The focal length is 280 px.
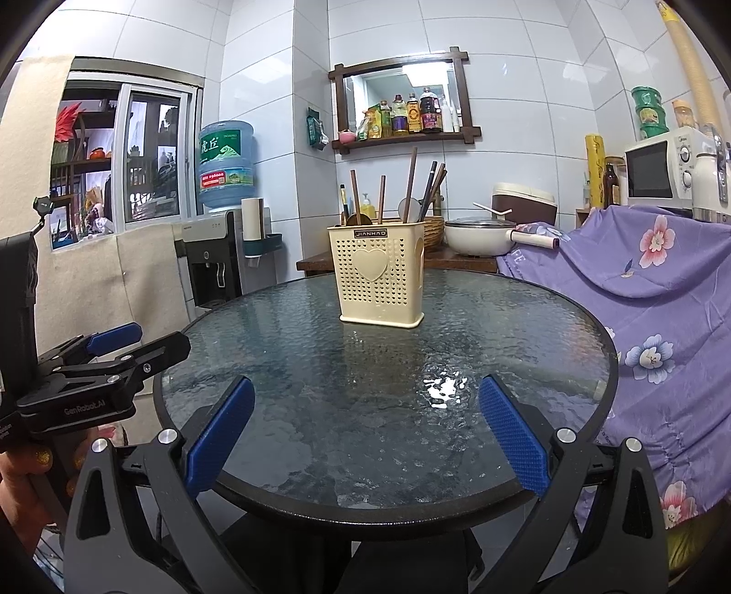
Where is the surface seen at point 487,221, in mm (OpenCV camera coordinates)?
(455, -270, 947)

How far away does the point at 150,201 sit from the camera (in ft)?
3.198

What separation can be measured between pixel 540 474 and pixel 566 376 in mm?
266

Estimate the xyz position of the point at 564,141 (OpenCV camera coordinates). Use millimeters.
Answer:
(1005, -774, 991)

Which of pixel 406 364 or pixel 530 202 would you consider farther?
pixel 530 202

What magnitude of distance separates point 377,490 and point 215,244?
109.1cm

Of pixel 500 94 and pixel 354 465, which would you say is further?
pixel 500 94

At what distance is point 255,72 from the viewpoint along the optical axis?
1012 millimetres

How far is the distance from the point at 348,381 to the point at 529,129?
1.455 meters

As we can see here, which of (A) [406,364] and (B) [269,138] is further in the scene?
(B) [269,138]

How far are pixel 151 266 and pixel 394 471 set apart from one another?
122.5cm

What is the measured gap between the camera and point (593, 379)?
0.228 m

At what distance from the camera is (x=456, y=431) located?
0.205 meters

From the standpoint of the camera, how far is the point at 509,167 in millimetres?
1150

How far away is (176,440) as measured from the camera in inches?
2.39

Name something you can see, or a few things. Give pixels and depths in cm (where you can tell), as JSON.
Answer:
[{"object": "round glass table", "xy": [526, 329]}, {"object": "cream perforated utensil holder", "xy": [378, 273], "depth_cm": 41.5}]

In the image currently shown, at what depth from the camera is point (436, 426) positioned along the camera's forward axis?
8.52 inches

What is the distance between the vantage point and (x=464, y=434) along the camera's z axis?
201mm
